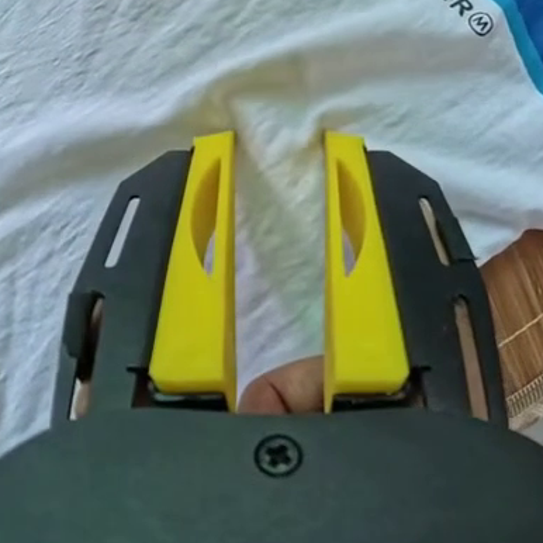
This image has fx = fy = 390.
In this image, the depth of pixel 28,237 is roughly eight inches.
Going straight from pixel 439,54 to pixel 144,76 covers six inches.
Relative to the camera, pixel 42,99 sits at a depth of eight inches.
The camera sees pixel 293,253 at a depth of eight inches.
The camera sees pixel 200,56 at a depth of seven inches.
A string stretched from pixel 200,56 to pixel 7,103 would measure five inches.
